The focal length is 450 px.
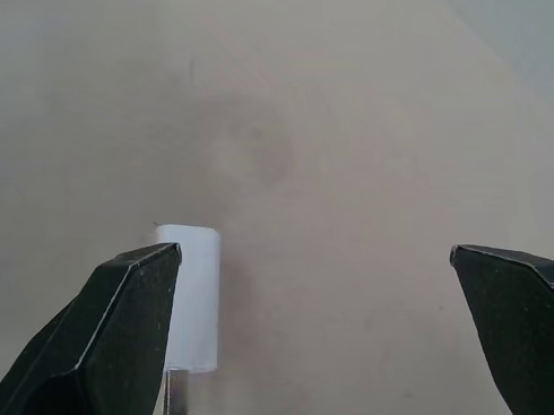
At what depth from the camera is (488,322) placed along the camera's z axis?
8.7cm

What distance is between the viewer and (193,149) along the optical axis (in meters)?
0.193

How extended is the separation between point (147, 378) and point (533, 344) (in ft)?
0.219

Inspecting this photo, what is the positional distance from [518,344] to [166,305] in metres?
0.069

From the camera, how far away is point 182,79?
208 millimetres

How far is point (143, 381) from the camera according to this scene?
77 mm

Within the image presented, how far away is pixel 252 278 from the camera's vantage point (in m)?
0.171

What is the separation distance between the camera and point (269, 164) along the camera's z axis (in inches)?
7.96

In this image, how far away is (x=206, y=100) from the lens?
207 mm

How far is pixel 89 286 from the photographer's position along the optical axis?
7.2 cm

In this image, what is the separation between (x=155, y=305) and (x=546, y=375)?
69 millimetres

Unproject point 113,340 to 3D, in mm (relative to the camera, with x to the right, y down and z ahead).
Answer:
(-24, 20, 66)

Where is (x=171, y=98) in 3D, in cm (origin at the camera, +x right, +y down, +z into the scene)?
(-4.7, -4.9, 20.1)

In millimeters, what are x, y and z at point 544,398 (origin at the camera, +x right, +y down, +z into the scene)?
(43, 31, 71)

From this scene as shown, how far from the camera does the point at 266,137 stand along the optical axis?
20.9cm

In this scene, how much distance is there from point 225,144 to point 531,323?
150mm
